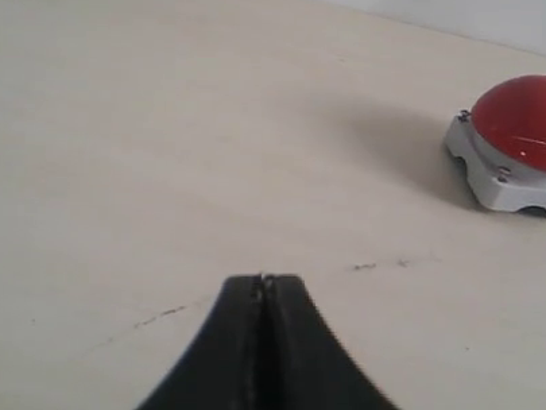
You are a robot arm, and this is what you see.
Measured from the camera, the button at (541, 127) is 42.6 cm away.
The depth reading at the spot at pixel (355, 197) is 43.8 cm.
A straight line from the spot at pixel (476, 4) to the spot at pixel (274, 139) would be 31.1 cm long.
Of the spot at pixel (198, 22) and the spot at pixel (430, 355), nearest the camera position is the spot at pixel (430, 355).
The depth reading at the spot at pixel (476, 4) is 65.5 cm.
